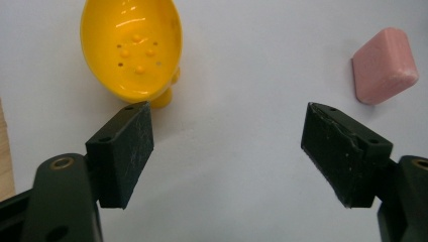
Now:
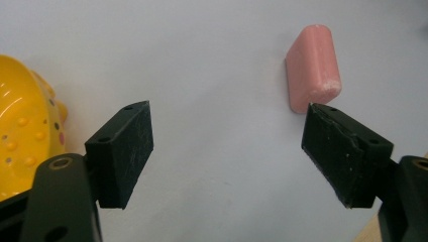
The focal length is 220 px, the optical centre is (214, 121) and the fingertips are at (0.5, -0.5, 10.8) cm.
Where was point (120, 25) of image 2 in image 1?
out of view
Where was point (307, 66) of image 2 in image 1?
[386, 56]
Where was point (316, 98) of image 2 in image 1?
[393, 83]
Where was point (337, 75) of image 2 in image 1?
[414, 66]
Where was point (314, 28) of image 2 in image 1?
[392, 30]
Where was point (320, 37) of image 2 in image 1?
[398, 37]
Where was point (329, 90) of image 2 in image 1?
[409, 76]
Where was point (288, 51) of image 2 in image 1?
[357, 51]
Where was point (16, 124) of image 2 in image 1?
[131, 38]
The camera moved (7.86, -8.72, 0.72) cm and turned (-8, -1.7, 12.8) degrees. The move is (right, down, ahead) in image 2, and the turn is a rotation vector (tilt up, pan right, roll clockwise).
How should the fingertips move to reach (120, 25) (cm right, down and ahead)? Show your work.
In image 1: out of view, so can't triangulate
Estimated depth ≈ 25.6 cm
Right of the camera = (x - centre x) × depth / focal length = (120 - 214) × 25.6 / 220 = -10.9 cm
Down from the camera = (y - centre y) × depth / focal length = (25 - 121) × 25.6 / 220 = -11.2 cm
From the fingertips = (right, down, depth) - fingertips = (-10.9, -11.2, 25.6) - (0.5, -0.5, 10.8) = (-11.4, -10.7, 14.8) cm
Between the fingers? no
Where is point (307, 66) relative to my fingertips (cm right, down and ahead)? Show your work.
In image 1: (386, 56)
Lens distortion: small
Corrected for the turn = (386, 56) rotated by (8, 1.7, -12.8) degrees = (385, -23)
Shift in y = -23 - 66 = -89 px
Pixels from centre = -23 - 121 = -144 px
Depth = (focal length × move down - pixels from centre × move ahead) / shift = (220 × (-8.72) - (-144) × 0.72) / (-89) = (-1918.4 - (-103.68)) / (-89) = -1814.72 / (-89) = 20.4 cm
Right of the camera = (x - centre x) × depth / focal length = (307 - 214) × 20.4 / 220 = 8.6 cm
Down from the camera = (y - centre y) × depth / focal length = (66 - 121) × 20.4 / 220 = -5.1 cm
From the fingertips = (right, down, depth) - fingertips = (8.6, -5.1, 20.4) - (0.5, -0.5, 10.8) = (8.1, -4.6, 9.6) cm
Between the fingers? no
